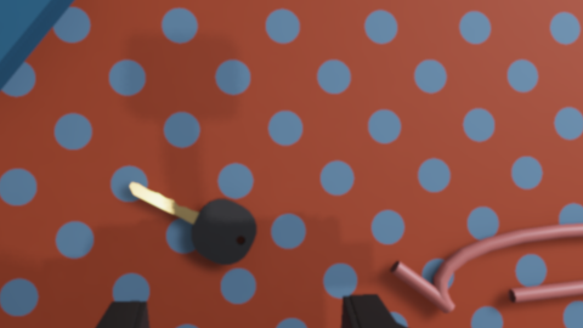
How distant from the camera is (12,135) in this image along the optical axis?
8.70 inches

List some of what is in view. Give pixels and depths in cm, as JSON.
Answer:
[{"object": "key", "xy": [211, 226], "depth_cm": 23.3}]

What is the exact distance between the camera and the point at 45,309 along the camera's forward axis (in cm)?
22.3

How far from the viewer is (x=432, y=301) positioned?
25.1cm

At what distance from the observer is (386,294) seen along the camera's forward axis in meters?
0.252

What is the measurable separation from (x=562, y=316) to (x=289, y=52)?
0.182 metres

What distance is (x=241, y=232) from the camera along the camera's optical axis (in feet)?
0.773

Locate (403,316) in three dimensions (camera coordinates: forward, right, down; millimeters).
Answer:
(253, 52, 70)

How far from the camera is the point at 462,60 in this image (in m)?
0.261

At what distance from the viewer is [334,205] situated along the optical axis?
0.248 metres

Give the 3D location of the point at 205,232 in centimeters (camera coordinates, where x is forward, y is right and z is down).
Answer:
(23.3, -3.8, 3.0)

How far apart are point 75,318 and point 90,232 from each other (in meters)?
0.037

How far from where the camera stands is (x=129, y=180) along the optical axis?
230 mm
